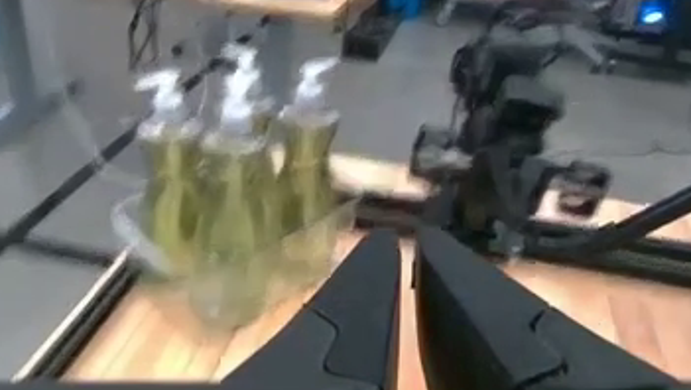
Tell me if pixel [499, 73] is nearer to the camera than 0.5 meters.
nope
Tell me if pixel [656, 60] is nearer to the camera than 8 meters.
yep
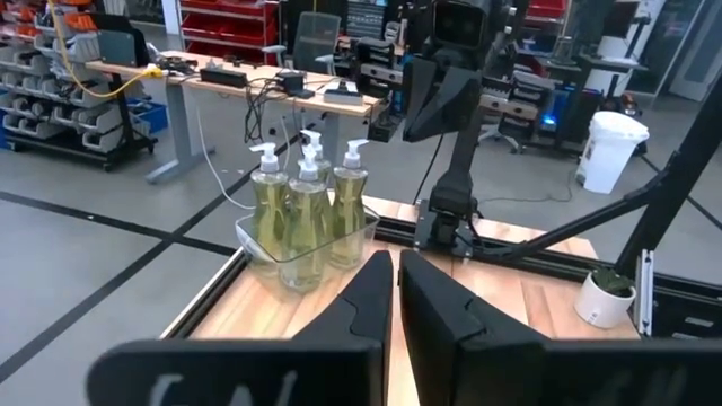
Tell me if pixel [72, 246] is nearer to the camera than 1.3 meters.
nope
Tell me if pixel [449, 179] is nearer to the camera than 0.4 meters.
nope
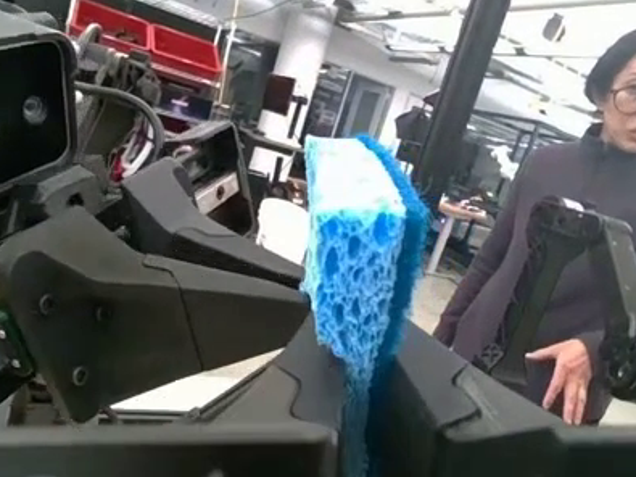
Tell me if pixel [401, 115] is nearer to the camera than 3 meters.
nope
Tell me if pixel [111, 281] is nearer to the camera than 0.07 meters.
nope
